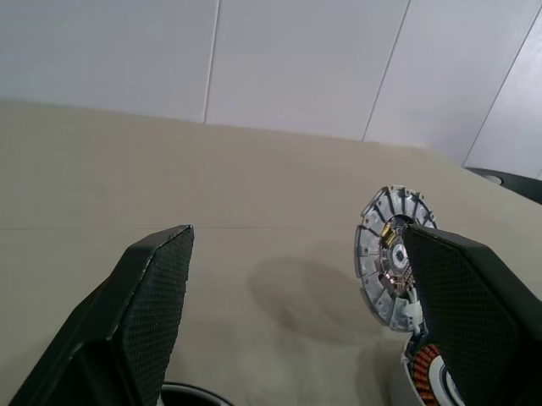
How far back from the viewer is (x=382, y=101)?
0.77 metres

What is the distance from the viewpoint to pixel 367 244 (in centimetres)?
19.2

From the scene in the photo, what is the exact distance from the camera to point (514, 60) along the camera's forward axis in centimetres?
85.3

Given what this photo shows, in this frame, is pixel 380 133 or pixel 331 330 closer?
pixel 331 330

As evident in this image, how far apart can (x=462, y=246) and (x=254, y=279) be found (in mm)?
205

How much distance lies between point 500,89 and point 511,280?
1.04m

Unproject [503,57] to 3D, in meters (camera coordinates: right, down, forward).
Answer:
(0.585, -0.376, 0.838)

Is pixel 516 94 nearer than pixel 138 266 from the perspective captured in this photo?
No

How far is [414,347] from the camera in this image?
0.659 feet

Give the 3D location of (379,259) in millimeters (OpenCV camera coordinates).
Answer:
(64, 33, 200)

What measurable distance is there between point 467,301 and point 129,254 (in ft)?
0.25

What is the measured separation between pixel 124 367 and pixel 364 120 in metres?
0.79

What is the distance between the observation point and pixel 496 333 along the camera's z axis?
63mm

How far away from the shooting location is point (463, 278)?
0.237 ft

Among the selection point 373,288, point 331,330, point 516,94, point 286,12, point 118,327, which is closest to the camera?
point 118,327

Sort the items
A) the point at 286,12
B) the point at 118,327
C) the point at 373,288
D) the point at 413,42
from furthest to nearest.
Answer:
the point at 413,42
the point at 286,12
the point at 373,288
the point at 118,327

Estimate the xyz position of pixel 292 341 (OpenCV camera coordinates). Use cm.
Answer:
(1.2, 9.0, 21.6)

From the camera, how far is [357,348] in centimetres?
22.1

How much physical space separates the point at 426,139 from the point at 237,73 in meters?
0.53

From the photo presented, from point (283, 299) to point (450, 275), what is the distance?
0.604 ft

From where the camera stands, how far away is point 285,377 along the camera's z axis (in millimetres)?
191

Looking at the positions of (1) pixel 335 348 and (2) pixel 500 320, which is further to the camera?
(1) pixel 335 348

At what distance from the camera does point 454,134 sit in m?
0.89
